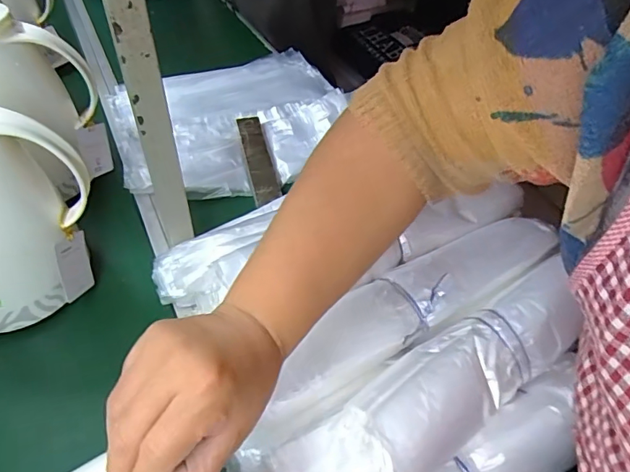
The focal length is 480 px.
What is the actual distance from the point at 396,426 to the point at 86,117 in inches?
21.42

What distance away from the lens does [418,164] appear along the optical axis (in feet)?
1.098

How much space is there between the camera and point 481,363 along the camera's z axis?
428 millimetres

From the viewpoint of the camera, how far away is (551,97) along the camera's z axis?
0.263m

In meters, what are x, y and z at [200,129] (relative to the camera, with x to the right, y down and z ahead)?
(-0.186, -0.172, 0.742)

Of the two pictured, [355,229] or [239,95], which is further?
[239,95]

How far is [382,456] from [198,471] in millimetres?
150

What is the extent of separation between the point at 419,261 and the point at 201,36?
3.096ft

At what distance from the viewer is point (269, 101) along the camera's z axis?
0.843 metres

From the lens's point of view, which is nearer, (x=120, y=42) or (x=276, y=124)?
(x=120, y=42)

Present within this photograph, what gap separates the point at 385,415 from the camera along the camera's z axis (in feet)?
1.252

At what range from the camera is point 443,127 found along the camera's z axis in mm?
315

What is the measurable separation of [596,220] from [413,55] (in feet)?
0.511

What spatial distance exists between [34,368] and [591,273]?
53.1cm

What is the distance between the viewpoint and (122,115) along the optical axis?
31.63 inches

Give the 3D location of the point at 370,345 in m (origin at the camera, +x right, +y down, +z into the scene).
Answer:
(0.048, 0.097, 0.439)

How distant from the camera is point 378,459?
13.96 inches

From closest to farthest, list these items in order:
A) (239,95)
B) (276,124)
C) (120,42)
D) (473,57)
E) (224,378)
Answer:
(224,378), (473,57), (120,42), (276,124), (239,95)

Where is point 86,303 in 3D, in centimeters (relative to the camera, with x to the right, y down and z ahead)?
(-27.2, 7.9, 55.4)

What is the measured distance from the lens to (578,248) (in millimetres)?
298

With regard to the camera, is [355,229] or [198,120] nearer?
[355,229]

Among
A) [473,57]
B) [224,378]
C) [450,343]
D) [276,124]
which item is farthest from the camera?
[276,124]

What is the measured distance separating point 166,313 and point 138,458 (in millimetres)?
371
